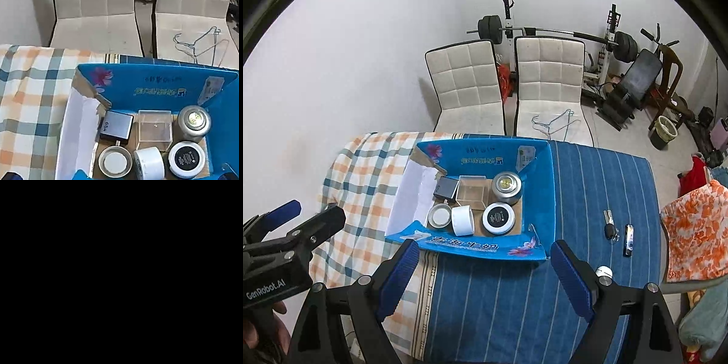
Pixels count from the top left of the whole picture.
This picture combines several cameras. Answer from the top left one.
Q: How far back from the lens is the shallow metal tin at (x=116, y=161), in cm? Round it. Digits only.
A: 44
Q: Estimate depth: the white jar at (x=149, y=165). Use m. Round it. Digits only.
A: 0.39
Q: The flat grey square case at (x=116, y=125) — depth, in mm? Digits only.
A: 466
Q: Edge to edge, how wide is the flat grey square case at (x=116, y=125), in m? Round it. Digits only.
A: 0.06
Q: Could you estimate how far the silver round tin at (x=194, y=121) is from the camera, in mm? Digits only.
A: 442
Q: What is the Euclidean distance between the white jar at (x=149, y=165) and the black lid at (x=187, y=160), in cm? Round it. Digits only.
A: 9
